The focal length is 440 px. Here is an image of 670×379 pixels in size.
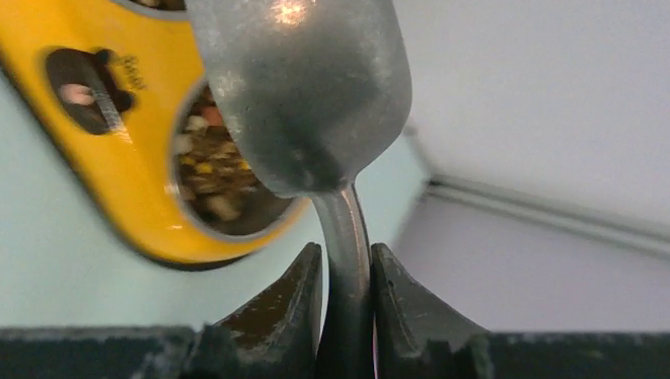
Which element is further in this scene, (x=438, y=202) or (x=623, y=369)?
(x=438, y=202)

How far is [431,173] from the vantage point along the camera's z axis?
1.952ft

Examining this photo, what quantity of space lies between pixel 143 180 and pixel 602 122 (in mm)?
403

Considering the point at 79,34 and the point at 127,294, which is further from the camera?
the point at 127,294

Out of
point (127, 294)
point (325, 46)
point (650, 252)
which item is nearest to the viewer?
point (325, 46)

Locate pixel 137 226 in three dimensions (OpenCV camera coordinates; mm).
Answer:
(-134, 25, 298)

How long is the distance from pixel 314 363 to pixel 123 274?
0.276 m

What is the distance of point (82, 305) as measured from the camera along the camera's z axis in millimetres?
305

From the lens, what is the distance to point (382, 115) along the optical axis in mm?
105

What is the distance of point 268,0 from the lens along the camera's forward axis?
0.305 ft

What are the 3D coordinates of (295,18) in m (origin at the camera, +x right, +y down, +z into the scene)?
(-0.008, -0.036, 0.093)

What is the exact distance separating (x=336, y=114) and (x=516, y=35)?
33.9cm

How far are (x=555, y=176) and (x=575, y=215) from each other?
0.225 ft

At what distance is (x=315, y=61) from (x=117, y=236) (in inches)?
10.64

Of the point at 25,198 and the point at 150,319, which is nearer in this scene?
the point at 25,198

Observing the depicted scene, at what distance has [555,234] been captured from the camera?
56.6cm

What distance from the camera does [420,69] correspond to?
488 mm

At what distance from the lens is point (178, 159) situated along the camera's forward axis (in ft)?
0.916

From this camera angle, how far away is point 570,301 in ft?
1.697

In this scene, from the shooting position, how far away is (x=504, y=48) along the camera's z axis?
0.395 meters

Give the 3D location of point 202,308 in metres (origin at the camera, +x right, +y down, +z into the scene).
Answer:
(-0.114, 0.103, 0.376)

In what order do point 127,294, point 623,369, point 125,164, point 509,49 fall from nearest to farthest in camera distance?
point 623,369 < point 125,164 < point 127,294 < point 509,49

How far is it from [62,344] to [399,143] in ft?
1.683
